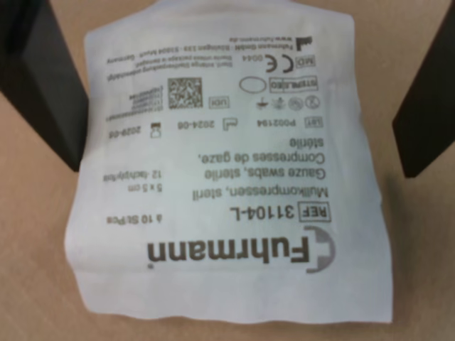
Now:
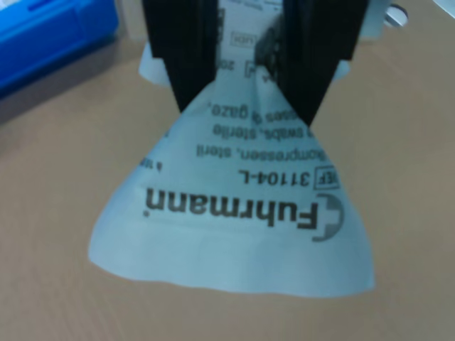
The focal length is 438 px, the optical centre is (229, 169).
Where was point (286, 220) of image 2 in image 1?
moved
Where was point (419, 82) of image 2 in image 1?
out of view
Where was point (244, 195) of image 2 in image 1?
moved
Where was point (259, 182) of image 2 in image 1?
moved
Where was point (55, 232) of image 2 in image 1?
out of view
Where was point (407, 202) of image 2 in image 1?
out of view
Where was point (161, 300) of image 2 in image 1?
out of view
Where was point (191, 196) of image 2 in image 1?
moved
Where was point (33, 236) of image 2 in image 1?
out of view
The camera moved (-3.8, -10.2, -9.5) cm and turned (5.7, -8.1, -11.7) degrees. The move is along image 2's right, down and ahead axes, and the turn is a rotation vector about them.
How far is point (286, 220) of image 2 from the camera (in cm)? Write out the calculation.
Match in image 1: it moved, so can't triangulate
Depth by eye ~ 9.5 cm
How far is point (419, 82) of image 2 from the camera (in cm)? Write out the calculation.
Match in image 1: out of view, so can't triangulate
Depth by eye ~ 32.2 cm
